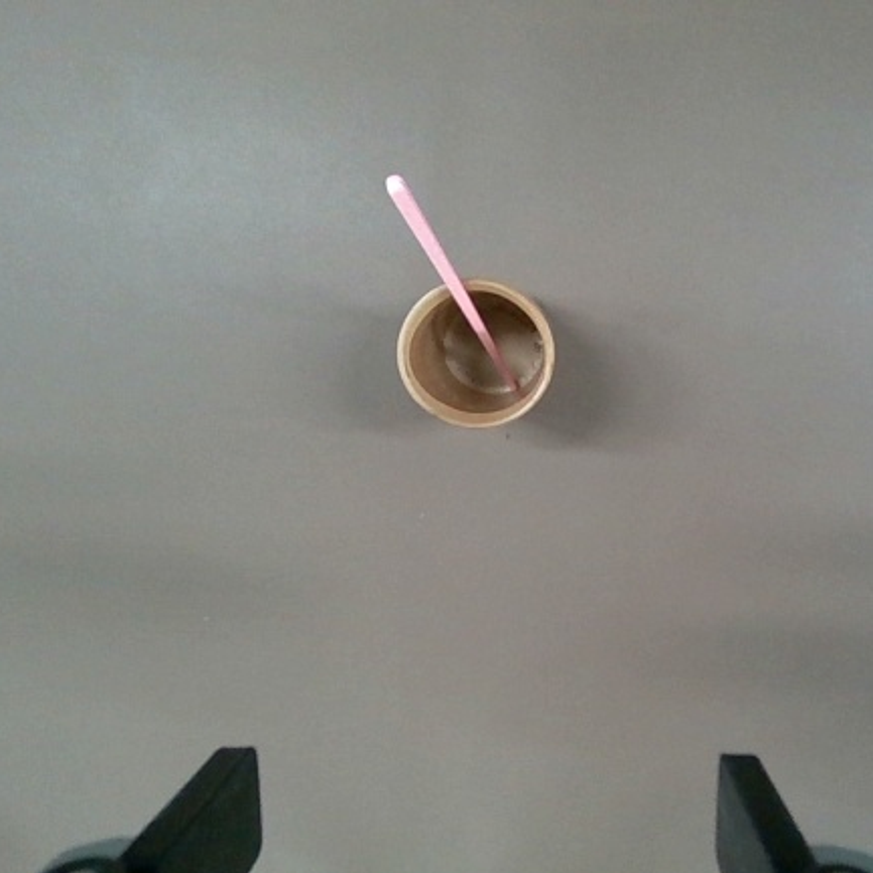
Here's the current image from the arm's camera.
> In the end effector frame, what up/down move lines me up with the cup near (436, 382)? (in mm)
87 millimetres up
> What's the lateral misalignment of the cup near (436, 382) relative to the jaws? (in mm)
53 millimetres left
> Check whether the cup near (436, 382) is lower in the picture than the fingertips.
No
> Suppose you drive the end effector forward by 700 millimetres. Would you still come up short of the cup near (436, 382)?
No
